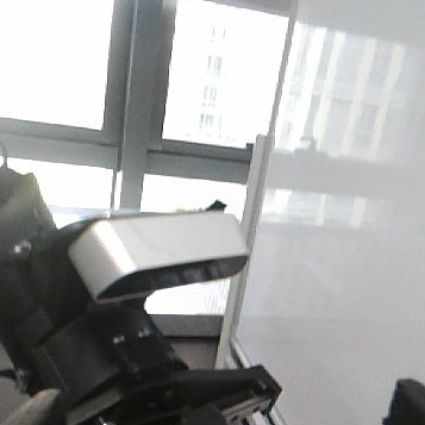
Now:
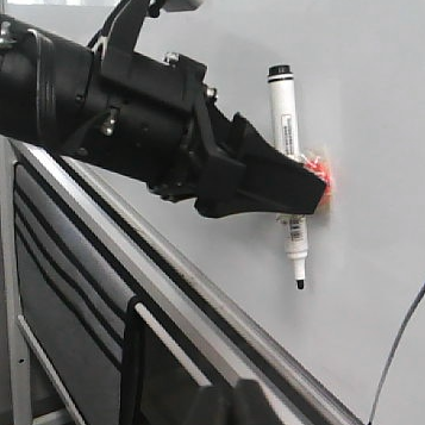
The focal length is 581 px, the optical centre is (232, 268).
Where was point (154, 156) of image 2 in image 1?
moved
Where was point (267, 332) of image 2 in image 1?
out of view
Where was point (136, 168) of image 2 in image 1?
moved
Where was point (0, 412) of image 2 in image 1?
out of view
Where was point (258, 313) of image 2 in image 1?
out of view
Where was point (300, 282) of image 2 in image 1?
out of view
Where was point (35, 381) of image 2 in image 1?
out of view
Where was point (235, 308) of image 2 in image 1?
out of view
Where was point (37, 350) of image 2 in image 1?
out of view
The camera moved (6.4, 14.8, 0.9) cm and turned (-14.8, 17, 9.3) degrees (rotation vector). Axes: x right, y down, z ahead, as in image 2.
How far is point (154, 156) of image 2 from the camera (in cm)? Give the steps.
Same point in image 1: it moved, so can't triangulate
Estimated depth ≈ 30.9 cm
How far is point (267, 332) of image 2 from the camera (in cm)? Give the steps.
Same point in image 1: out of view, so can't triangulate
Estimated depth ≈ 44.7 cm
